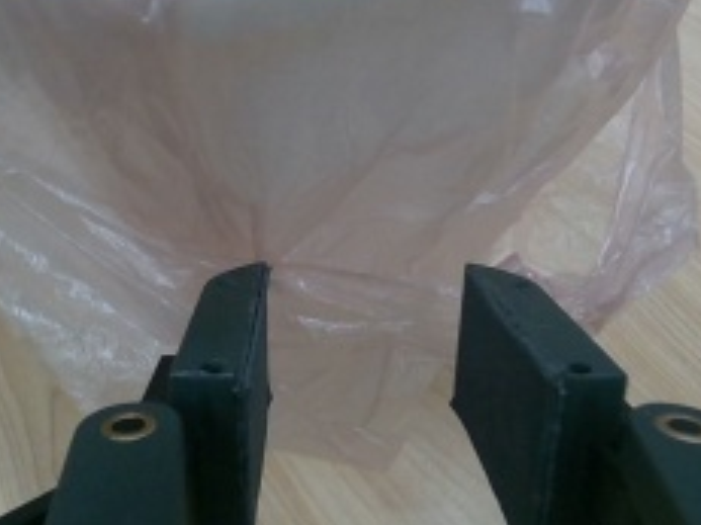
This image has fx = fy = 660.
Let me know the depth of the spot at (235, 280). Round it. That's 10 centimeters.
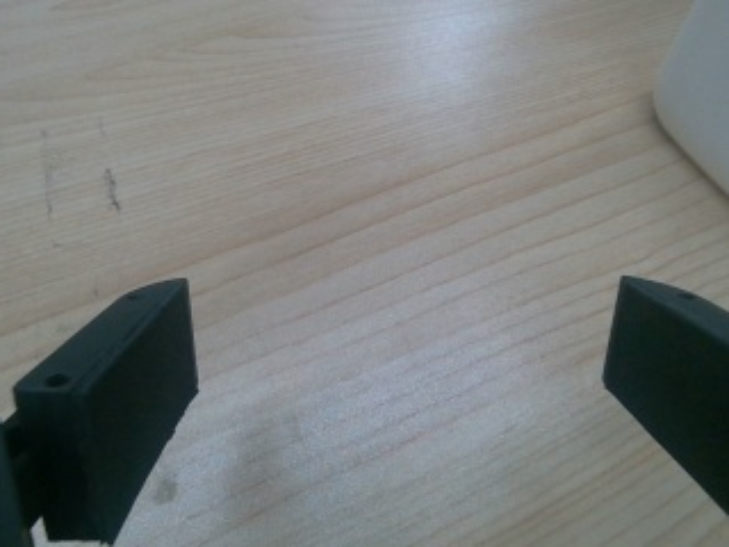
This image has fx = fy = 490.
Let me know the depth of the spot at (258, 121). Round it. That's 18 centimeters.
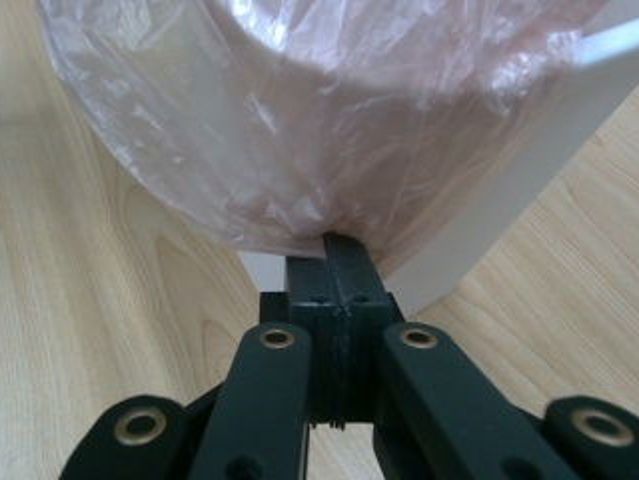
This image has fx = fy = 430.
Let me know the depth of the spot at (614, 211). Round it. That's 27 centimeters.
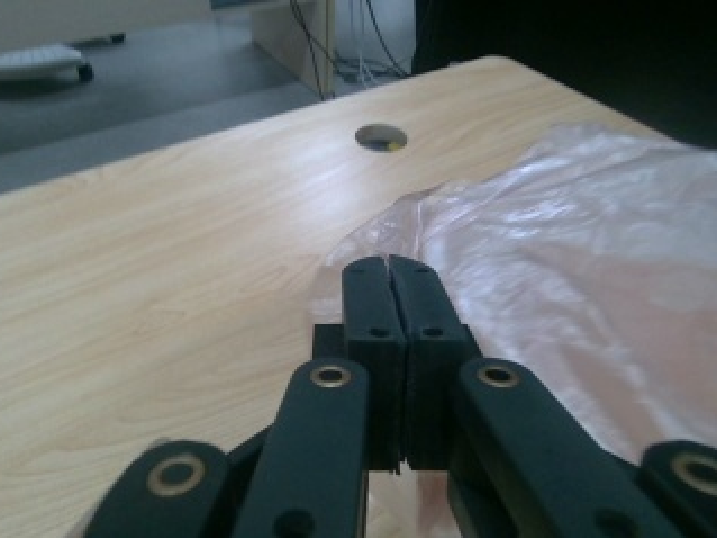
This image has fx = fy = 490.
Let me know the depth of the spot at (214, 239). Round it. That's 35 centimeters.
